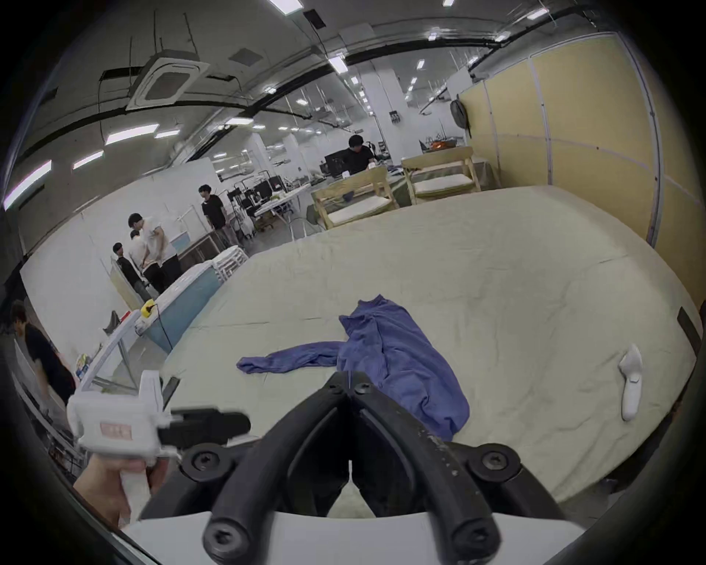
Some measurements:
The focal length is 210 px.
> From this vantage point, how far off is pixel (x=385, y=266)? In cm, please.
about 64.3 cm
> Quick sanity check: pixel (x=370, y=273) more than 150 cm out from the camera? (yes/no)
no
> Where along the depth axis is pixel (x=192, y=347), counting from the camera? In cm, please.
about 67.0 cm
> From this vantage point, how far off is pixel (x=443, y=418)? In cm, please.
about 23.5 cm
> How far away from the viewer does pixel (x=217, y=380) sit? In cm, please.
about 48.0 cm
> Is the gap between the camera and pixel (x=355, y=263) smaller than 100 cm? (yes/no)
yes
